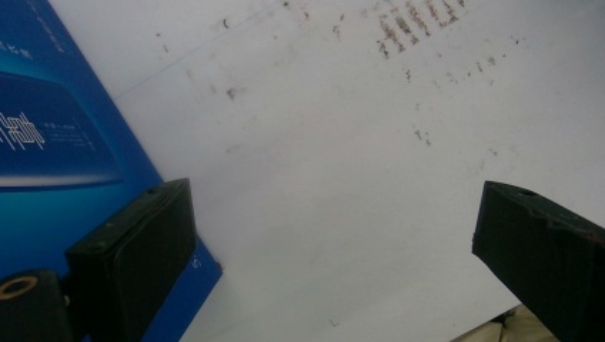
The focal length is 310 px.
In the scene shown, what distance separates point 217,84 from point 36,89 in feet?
0.34

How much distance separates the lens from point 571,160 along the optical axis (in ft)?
0.78

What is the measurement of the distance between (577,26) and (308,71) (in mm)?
201

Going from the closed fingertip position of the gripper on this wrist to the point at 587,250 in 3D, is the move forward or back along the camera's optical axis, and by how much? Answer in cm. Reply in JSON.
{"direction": "back", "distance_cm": 5.3}

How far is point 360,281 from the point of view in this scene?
9.65 inches

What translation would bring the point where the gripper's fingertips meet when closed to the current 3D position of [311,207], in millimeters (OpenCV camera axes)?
(-3, 20, 125)

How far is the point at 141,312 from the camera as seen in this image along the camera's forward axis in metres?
0.07

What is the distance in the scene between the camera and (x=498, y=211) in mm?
83

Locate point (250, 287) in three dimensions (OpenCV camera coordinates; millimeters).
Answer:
(-41, 92, 245)

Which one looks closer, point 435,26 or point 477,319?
point 435,26

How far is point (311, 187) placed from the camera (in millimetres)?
237

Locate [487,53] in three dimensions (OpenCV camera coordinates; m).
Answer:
(0.137, -0.088, 0.229)

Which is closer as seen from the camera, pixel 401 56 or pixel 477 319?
pixel 401 56

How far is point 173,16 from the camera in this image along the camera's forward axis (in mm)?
224

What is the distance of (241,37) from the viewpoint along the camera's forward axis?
22.6 centimetres

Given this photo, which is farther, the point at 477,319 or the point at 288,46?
the point at 477,319

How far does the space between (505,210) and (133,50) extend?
250mm

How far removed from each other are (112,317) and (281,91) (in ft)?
0.63

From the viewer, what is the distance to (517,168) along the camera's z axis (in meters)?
0.24

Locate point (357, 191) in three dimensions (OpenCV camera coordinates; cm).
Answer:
(4.2, 1.6, 23.8)

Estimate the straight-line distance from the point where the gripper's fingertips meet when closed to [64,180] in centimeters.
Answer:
12.6

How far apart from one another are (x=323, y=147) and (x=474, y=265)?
0.15 metres

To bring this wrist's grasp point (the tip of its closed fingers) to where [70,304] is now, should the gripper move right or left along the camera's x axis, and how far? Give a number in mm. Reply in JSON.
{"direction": "left", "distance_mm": 53}

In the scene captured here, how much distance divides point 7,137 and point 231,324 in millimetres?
193

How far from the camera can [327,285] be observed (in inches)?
9.65
